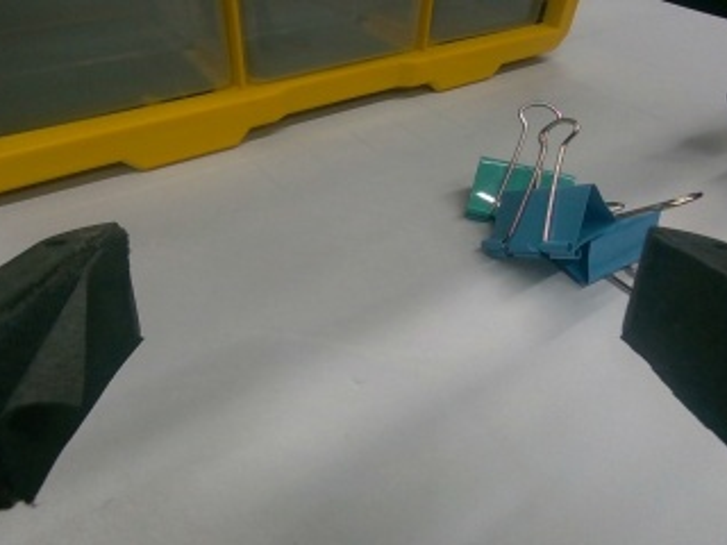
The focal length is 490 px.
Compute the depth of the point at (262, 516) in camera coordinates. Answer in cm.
12.6
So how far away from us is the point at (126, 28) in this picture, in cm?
20.7
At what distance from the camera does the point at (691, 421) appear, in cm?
15.4
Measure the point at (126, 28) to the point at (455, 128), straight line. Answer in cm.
17.7
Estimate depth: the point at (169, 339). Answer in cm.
16.6
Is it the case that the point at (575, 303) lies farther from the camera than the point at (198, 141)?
No.
